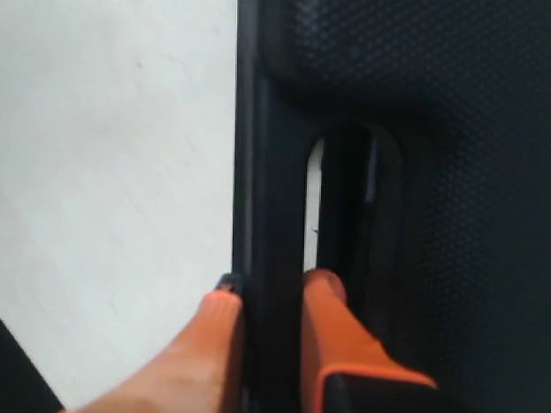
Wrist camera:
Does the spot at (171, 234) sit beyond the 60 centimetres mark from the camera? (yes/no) No.
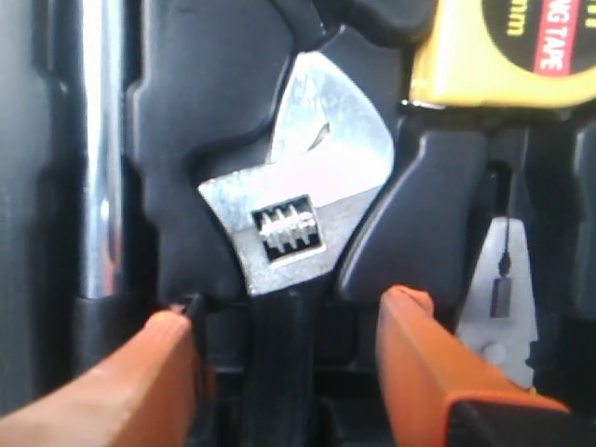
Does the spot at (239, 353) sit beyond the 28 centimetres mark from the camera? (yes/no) No.
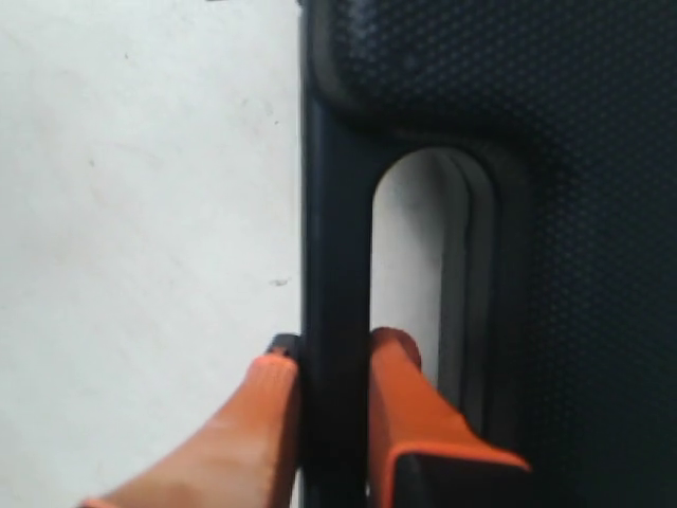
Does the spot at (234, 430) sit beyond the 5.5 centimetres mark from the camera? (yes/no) Yes.
